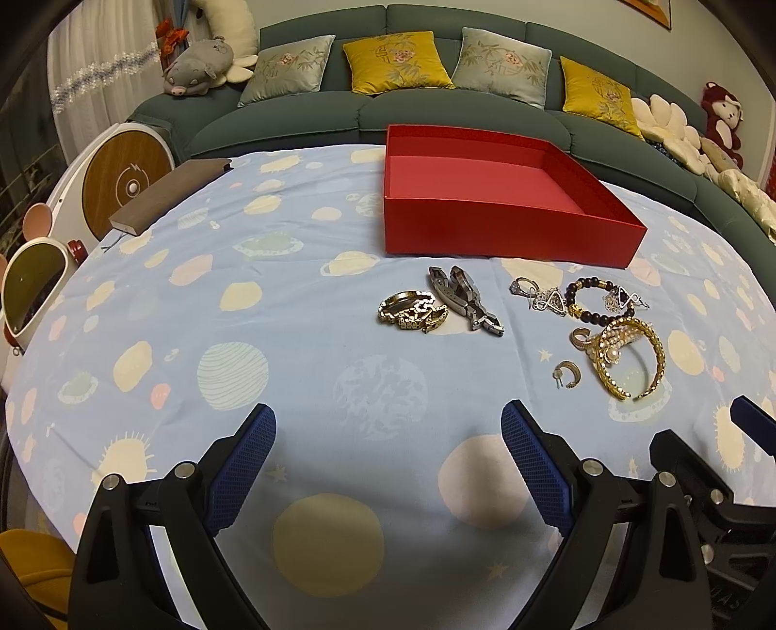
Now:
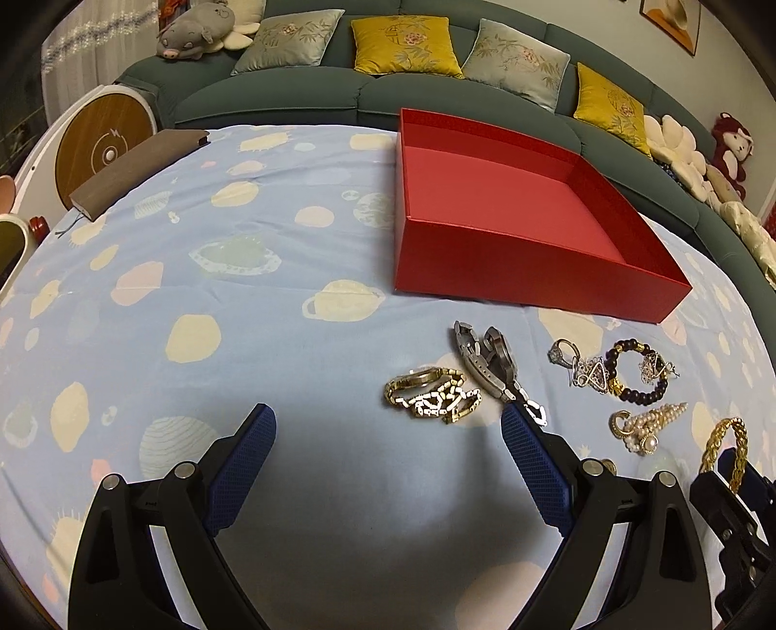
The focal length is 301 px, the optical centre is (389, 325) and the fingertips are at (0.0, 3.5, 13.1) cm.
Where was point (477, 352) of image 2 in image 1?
[446, 285]
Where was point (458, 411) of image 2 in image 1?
[431, 320]
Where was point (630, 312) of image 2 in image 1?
[593, 258]
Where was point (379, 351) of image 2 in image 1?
[373, 290]
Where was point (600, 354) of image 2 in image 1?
[558, 287]
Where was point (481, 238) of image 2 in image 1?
[448, 206]
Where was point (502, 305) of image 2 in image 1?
[471, 258]
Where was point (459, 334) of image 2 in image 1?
[432, 275]
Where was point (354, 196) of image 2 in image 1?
[355, 197]
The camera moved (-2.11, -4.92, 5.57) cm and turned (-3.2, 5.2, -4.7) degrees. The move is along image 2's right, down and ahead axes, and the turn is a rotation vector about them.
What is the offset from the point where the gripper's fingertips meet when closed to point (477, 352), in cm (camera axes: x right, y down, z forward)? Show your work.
Match in image 1: (446, 285)
Lens distortion: small
Corrected for the turn = (446, 285) rotated by (3.2, -5.2, 4.7) degrees = (422, 272)
Parallax in y = 272 − 352 = -80 px
Pixels from centre = 272 − 325 = -53 px
Depth = (focal length × move down − pixels from centre × move ahead) / parallax = (301 × (-4.92) − (-53) × 5.57) / (-80) = (-1480.92 − (-295.21)) / (-80) = -1185.71 / (-80) = 14.8 cm
Right of the camera ≈ 4.5 cm
Down from the camera ≈ 1.4 cm
Offset = (right, down, depth) − fingertips = (4.5, 1.4, 14.8) − (0.0, 3.5, 13.1) = (4.5, -2.1, 1.7) cm
Is that point where the fingertips would close? no
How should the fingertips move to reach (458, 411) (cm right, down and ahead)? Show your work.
Match in image 1: (431, 320)
Lens distortion: small
Corrected for the turn = (431, 320) rotated by (3.2, -5.2, 4.7) degrees = (404, 306)
Parallax in y = 306 − 411 = -105 px
Pixels from centre = 306 − 325 = -19 px
Depth = (focal length × move down − pixels from centre × move ahead) / parallax = (301 × (-4.92) − (-19) × 5.57) / (-105) = (-1480.92 − (-105.83)) / (-105) = -1375.09 / (-105) = 13.1 cm
Right of the camera ≈ 3.1 cm
Down from the camera ≈ 3.9 cm
Offset = (right, down, depth) − fingertips = (3.1, 3.9, 13.1) − (0.0, 3.5, 13.1) = (3.1, 0.4, 0.0) cm
Is that point where the fingertips would close? maybe
